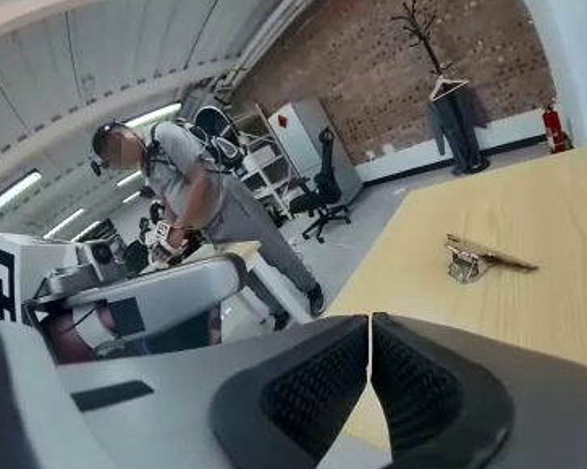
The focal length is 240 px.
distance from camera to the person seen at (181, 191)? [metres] 1.322
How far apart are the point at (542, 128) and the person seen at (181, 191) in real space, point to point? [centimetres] 303.7
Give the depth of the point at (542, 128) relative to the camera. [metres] 1.402
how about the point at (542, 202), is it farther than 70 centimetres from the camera no
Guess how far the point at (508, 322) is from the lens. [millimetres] 204
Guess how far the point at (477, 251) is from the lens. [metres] 0.303
